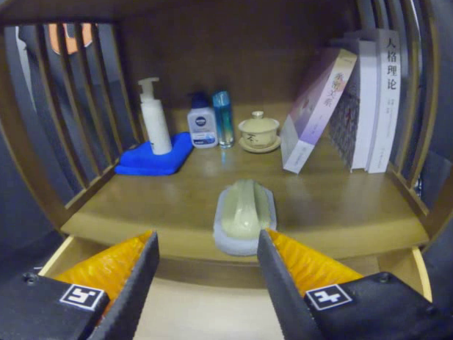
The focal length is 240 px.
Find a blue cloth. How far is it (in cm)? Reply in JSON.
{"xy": [139, 164], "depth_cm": 45.7}
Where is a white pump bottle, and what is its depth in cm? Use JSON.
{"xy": [153, 112], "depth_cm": 47.5}
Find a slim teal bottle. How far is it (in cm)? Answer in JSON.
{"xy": [221, 98], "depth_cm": 47.1}
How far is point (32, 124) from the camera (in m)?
0.858
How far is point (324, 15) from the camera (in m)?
0.378
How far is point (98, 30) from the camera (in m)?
0.421
